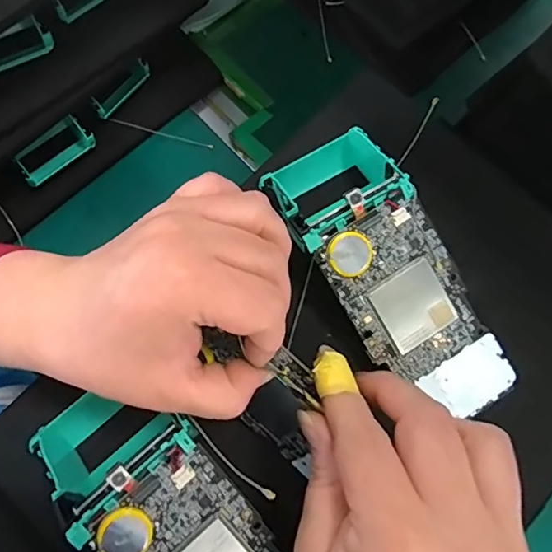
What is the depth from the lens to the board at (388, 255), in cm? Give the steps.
Opposite edges: (314, 150), (481, 410)
Physical size across the view: about 18.7 cm
Apparent size = sqrt((481 - 314)^2 + (410 - 150)^2) = 309 px
Focal length: about 500 px
Depth = focal length * physical size / apparent size = 500 * 18.7 / 309 = 30.3 cm
